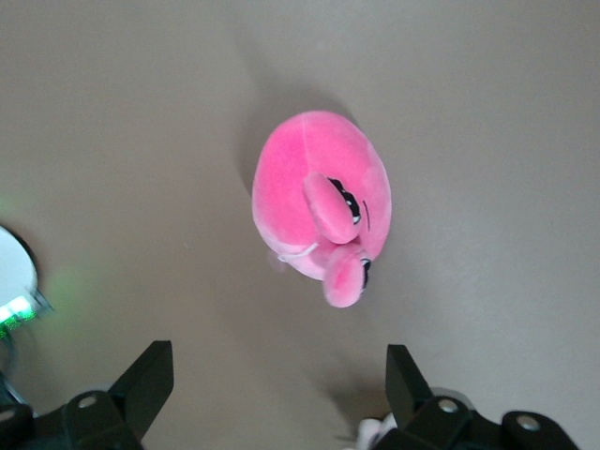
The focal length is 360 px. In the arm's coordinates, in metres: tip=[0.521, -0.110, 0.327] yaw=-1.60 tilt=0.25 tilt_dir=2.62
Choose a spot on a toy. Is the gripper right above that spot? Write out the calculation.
Toy: pixel (319, 211)
Where the gripper would land: (314, 238)
Offset right in the image ≈ 0.008 m
Offset up in the image ≈ 0.036 m
Image right, in the arm's axes = (cos(yaw), sin(yaw)) = (cos(-1.60), sin(-1.60)) = (-0.029, -1.000)
Image up, in the arm's axes = (-sin(yaw), cos(yaw)) = (1.000, -0.029)
Move = offset right × image right + offset up × image up = 0.008 × (-0.029, -1.000) + 0.036 × (1.000, -0.029) = (0.036, -0.009) m
New position = tip + move = (0.521, -0.110) + (0.036, -0.009) = (0.557, -0.119) m
Length of the move = √(0.036² + (-0.009)²) = 0.037 m
Lined up (within 0.02 m)? 0.037 ≥ 0.02, so no
